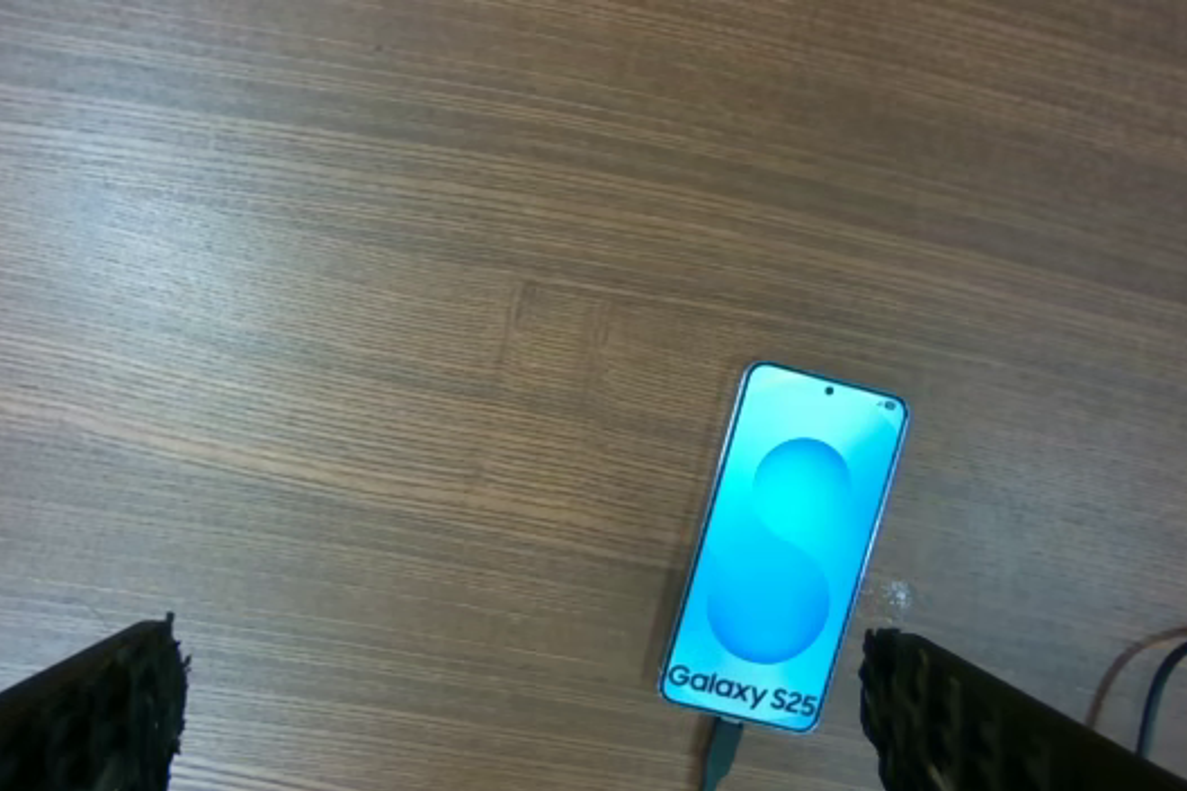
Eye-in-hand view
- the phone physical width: 7.0 centimeters
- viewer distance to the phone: 29.7 centimeters
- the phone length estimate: 14.5 centimeters
